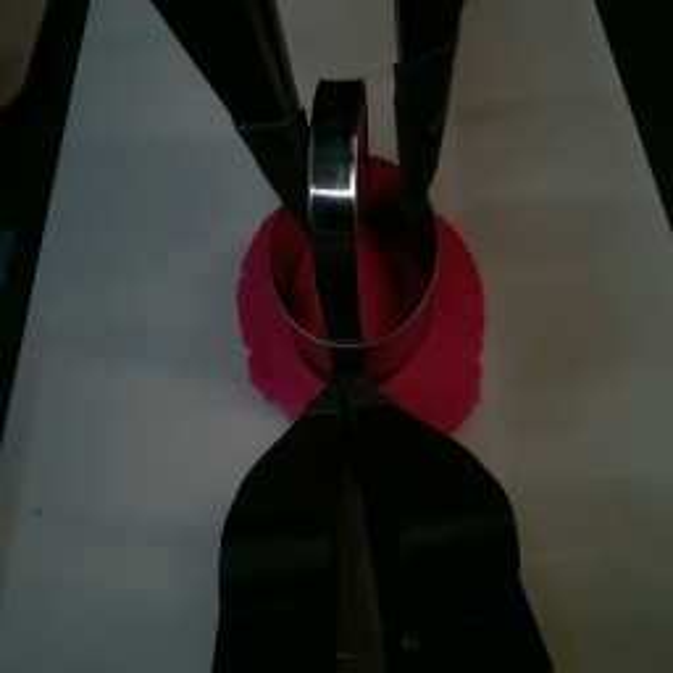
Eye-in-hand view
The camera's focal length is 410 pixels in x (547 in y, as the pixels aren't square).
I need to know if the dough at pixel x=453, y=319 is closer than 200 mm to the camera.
Yes
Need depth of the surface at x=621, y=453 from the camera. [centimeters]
13 cm from the camera.
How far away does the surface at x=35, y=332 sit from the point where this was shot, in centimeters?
17 cm, roughly.
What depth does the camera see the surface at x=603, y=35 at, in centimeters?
18 cm from the camera.
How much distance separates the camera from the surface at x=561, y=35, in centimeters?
Its depth is about 18 cm.
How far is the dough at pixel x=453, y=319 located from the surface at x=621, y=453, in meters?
About 0.06 m.
